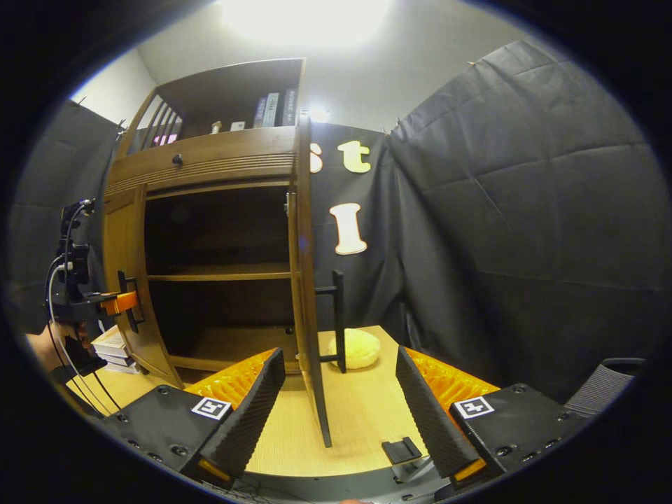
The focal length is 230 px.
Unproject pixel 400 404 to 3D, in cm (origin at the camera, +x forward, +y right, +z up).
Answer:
(43.6, 16.3, -44.7)

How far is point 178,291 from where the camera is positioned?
0.75 metres

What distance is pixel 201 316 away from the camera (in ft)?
2.59

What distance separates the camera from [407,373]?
0.361 feet

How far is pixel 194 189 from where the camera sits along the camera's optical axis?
42.8 cm

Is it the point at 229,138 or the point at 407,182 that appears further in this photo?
the point at 407,182

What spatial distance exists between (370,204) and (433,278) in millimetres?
660

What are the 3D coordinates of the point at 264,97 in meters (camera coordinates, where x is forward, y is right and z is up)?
(0.596, -0.261, 0.631)

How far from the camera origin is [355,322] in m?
1.35

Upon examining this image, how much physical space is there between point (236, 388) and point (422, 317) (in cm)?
112.1

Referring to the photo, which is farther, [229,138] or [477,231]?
[477,231]

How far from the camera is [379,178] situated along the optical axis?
1405 mm

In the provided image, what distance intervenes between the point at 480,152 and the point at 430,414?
90.3cm

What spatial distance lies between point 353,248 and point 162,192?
1083mm

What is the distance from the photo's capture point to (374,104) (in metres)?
1.42

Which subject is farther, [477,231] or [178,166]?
[477,231]

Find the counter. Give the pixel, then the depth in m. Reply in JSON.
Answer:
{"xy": [353, 413], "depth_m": 0.422}

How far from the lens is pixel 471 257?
74.4 centimetres
